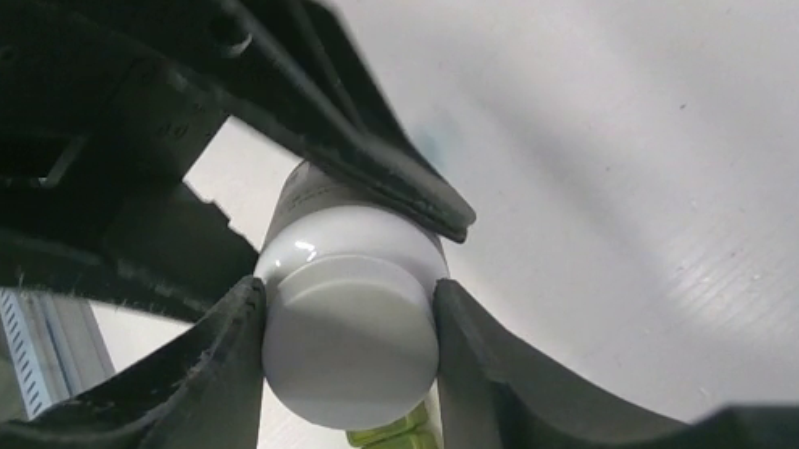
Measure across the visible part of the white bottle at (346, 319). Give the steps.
Physical size: about 5.5 cm
Edges: (335, 426), (360, 194)
Apparent size = sqrt((360 - 335)^2 + (426 - 194)^2) = 233 px
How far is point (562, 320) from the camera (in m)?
0.299
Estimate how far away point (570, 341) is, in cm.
29.5
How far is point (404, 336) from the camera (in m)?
0.131
